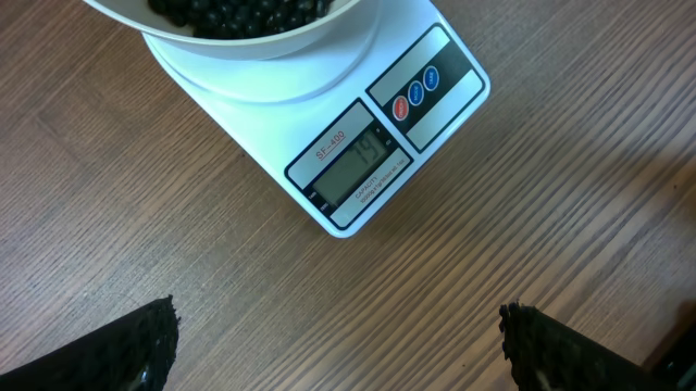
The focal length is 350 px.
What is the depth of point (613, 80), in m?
0.273
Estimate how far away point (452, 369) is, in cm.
26.2
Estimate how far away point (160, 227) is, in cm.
23.0
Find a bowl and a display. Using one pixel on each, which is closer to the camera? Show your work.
Bowl: pixel (262, 47), depth ≈ 14.0 cm
Display: pixel (353, 166), depth ≈ 22.7 cm
Comparison: 14.0 < 22.7
Answer: bowl
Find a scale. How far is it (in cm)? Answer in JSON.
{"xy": [342, 112], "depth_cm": 22.1}
